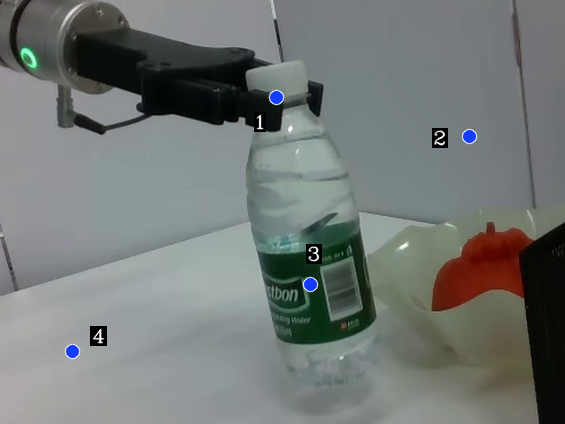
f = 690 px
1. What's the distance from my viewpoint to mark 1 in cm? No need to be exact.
It's about 35 cm away.
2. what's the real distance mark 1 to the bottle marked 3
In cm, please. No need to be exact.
Roughly 10 cm in a straight line.
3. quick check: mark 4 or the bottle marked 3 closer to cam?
the bottle marked 3
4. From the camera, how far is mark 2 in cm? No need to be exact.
Estimated at 71 cm.
